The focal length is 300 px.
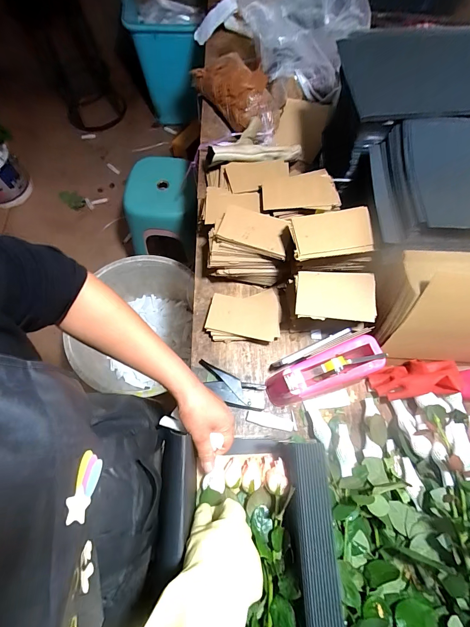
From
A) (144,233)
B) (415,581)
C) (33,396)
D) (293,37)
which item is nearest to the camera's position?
(33,396)

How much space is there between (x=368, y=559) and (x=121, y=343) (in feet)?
1.69

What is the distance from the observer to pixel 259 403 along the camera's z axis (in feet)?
1.91

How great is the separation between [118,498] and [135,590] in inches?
5.95

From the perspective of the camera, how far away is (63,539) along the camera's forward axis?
0.20 metres

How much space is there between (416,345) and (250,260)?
35.9cm

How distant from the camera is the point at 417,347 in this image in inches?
23.13

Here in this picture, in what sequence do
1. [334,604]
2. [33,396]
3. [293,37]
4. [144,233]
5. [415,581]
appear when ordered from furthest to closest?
[144,233] → [293,37] → [415,581] → [334,604] → [33,396]

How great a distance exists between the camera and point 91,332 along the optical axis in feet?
1.27

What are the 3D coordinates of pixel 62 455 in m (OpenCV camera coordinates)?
(-0.127, 0.104, 0.213)

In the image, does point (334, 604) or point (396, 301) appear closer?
point (334, 604)

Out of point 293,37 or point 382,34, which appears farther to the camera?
point 293,37

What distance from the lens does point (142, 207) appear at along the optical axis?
3.799 feet

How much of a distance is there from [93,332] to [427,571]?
2.023ft

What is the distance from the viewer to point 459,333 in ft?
1.81

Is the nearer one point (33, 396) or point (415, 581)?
point (33, 396)

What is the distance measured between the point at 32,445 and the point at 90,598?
0.14m

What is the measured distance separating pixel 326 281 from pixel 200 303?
0.881 feet

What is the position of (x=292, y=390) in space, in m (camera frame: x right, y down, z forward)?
(0.097, 0.133, 0.513)

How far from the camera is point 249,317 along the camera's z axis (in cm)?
63.6

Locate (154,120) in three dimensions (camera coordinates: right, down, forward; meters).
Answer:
(-0.566, -1.339, 2.134)

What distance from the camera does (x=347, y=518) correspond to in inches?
18.97

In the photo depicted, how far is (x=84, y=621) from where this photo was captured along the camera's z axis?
213 millimetres
